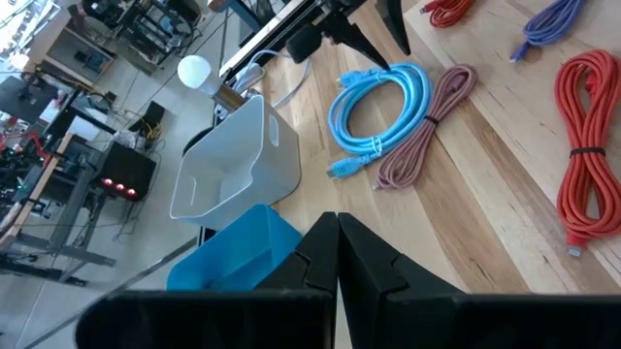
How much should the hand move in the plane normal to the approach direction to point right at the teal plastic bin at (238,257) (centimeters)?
left 11.0 centimeters, then down 18.6 centimeters
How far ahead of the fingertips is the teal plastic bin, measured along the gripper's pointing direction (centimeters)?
25.8 centimeters
